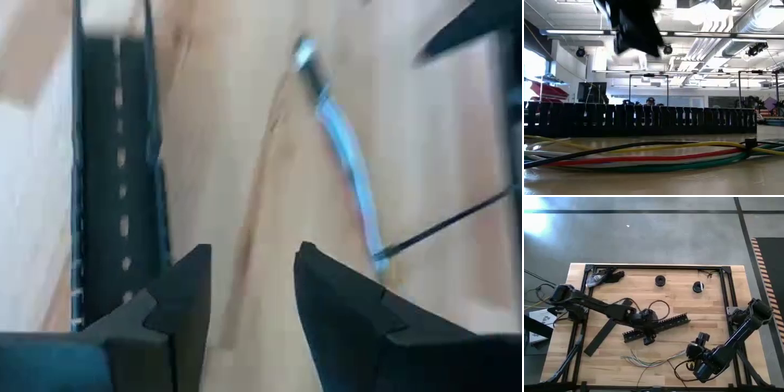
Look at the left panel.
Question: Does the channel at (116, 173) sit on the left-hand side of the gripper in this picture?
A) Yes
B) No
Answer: A)

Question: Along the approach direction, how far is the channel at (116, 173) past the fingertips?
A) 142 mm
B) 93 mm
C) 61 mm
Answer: A)

